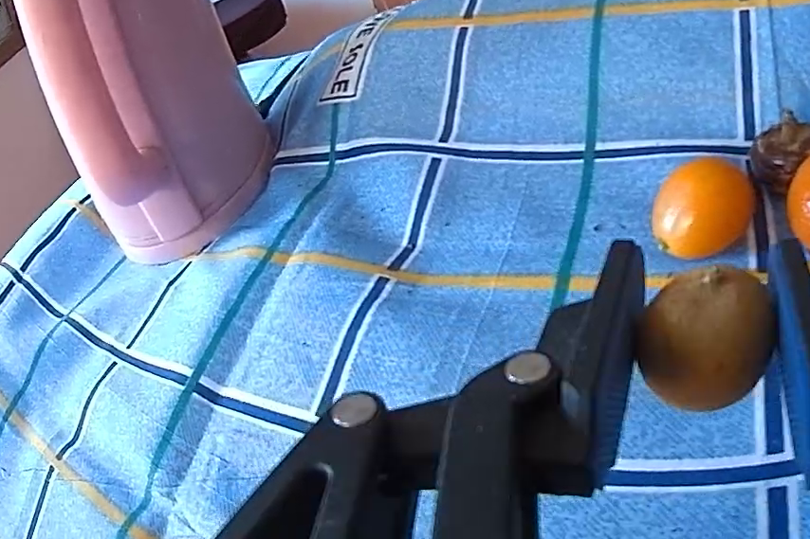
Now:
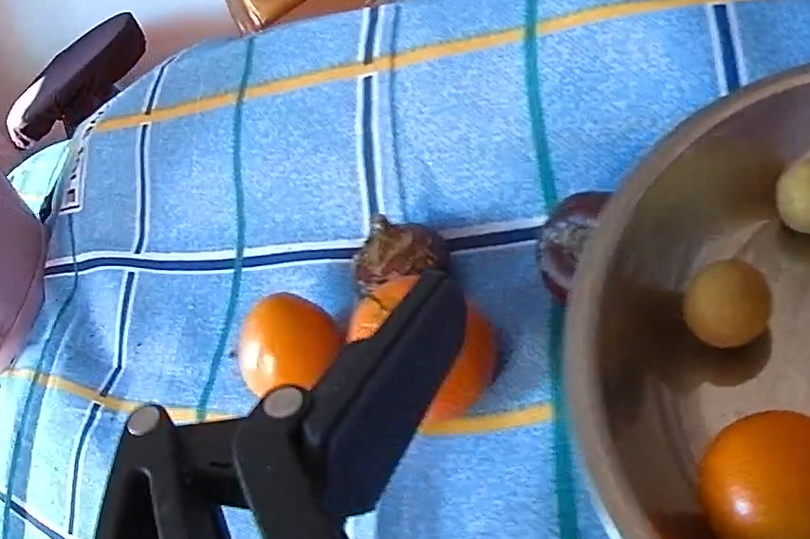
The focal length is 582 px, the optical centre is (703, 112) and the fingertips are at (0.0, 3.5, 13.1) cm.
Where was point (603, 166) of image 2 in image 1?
out of view
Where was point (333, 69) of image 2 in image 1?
[709, 0]
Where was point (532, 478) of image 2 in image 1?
out of view
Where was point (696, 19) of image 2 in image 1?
out of view
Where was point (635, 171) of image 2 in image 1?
out of view
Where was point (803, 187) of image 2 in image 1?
out of view
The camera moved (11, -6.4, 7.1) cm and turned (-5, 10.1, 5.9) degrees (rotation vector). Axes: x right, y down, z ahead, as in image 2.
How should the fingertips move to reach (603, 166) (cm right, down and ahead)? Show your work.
Match in image 1: out of view, so can't triangulate
Depth by eye ≈ 22.5 cm
Right of the camera = (x - centre x) × depth / focal length = (603 - 703) × 22.5 / 582 = -3.9 cm
Down from the camera = (y - centre y) × depth / focal length = (166 - 112) × 22.5 / 582 = 2.1 cm
Offset = (right, down, depth) - fingertips = (-3.9, 2.1, 22.5) - (0.0, 3.5, 13.1) = (-3.9, -1.4, 9.4) cm
If I closed now, would that point be between the fingertips? no
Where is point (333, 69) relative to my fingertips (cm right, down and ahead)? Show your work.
Match in image 1: (709, 0)
Lens distortion: too large to triangulate
Depth by eye ≈ 22.5 cm
Right of the camera ≈ -16.8 cm
Down from the camera ≈ -2.0 cm
Offset = (right, down, depth) - fingertips = (-16.8, -2.0, 22.5) - (0.0, 3.5, 13.1) = (-16.8, -5.5, 9.4) cm
If I closed now, would that point be between the fingertips? no
